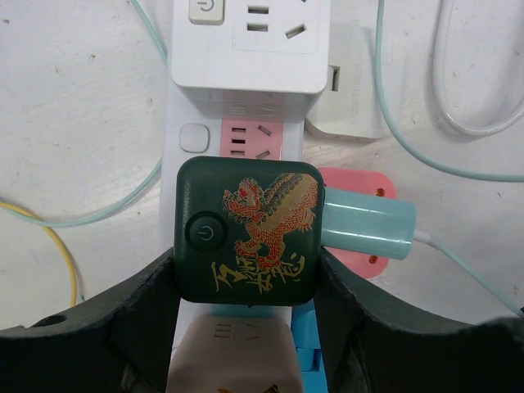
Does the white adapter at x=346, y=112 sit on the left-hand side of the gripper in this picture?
Nope.
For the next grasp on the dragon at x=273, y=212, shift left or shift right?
Right.
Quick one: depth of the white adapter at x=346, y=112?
20.0 centimetres.
